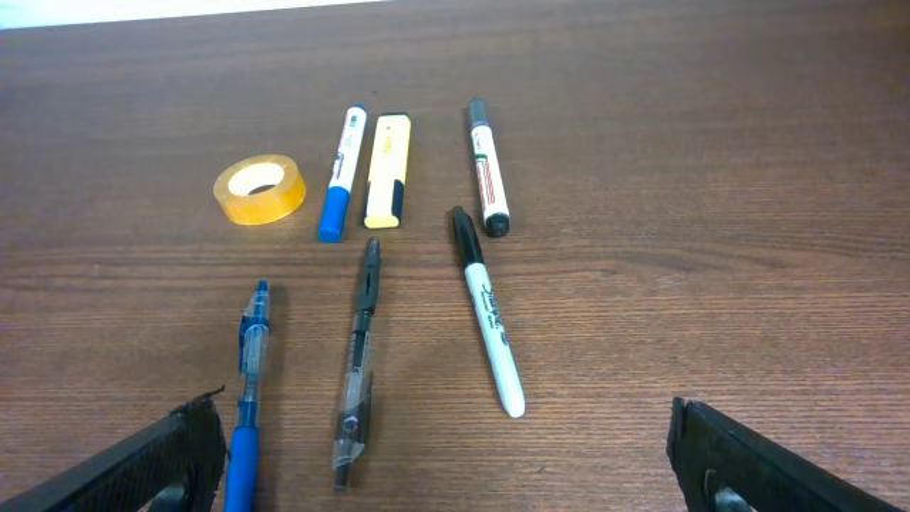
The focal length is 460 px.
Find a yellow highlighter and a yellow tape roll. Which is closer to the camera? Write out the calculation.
Yellow highlighter: at (393, 125), depth ≈ 34.9 cm
Yellow tape roll: at (250, 206), depth ≈ 30.2 cm
Depths: 30.2 < 34.9
Closer: yellow tape roll
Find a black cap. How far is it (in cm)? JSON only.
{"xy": [465, 235], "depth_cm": 28.0}
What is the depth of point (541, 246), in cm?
28.2
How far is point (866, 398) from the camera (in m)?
0.21
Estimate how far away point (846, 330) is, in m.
0.23
